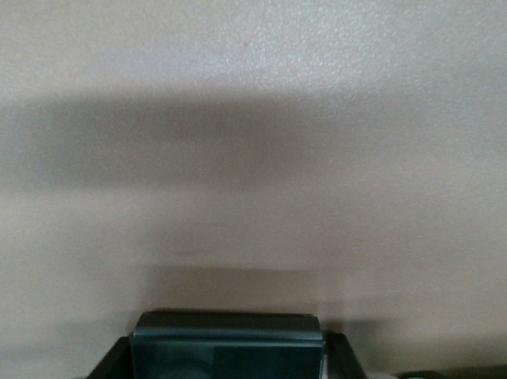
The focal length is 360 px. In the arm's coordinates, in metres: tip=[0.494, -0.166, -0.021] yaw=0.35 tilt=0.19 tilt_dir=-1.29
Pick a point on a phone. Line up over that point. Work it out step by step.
Phone: pixel (226, 374)
Where the gripper would land: (232, 344)
Offset right in the picture: about -0.001 m
Offset up in the picture: about 0.010 m, after correcting for the viewing angle (in raw pixels, the point is below the landing spot)
Picture right, in the arm's axes = (cos(yaw), sin(yaw)) = (cos(0.35), sin(0.35)) = (0.939, 0.343)
Picture up, in the arm's axes = (-sin(yaw), cos(yaw)) = (-0.343, 0.939)
Move = offset right * picture right + offset up * picture up = -0.001 * (0.939, 0.343) + 0.010 * (-0.343, 0.939) = (-0.004, 0.009) m
New position = tip + move = (0.494, -0.166) + (-0.004, 0.009) = (0.490, -0.157) m
Length of the move = sqrt((-0.004)^2 + 0.009^2) = 0.010 m
Lined up to begin with (within 0.02 m)? 0.010 < 0.02, so yes
